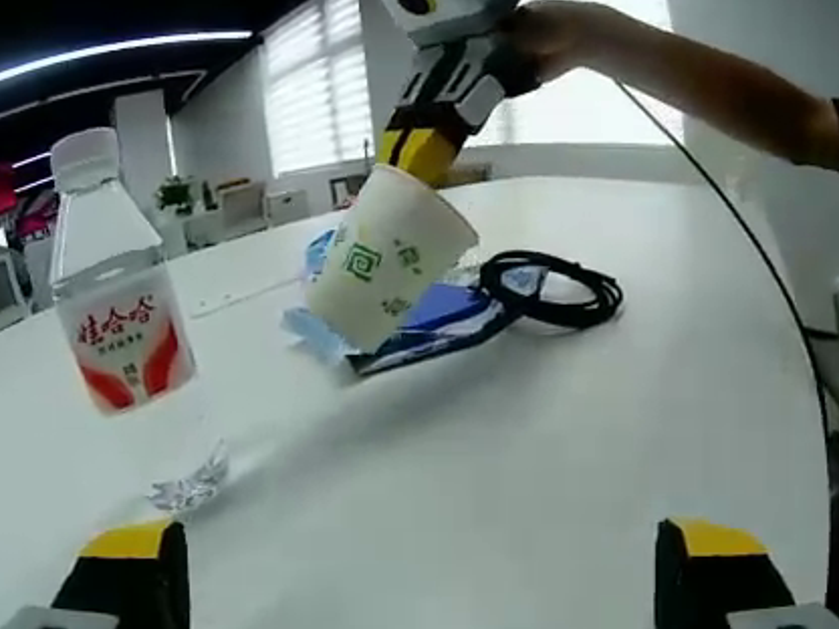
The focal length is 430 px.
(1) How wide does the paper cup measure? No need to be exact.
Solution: 2 in.
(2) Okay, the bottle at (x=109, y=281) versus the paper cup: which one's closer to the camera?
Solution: The bottle.
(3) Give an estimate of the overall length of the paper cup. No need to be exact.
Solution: 3 in.
